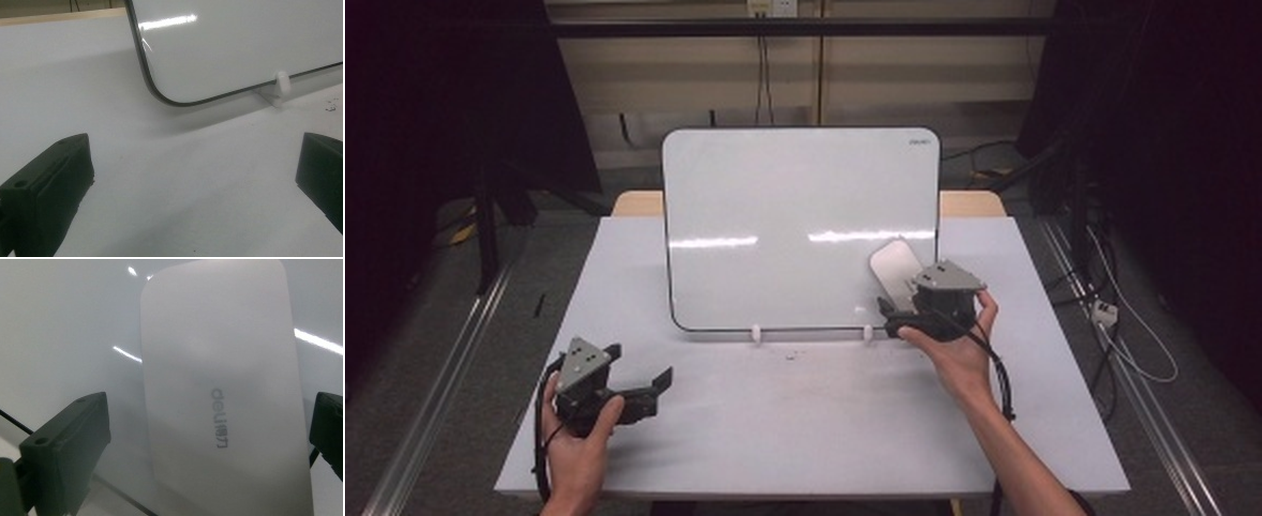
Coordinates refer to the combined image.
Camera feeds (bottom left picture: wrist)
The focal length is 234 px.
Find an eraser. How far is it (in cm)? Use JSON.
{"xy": [220, 366], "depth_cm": 11.1}
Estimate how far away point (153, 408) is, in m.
0.12
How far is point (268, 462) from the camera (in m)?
0.10
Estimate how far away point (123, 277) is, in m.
0.13
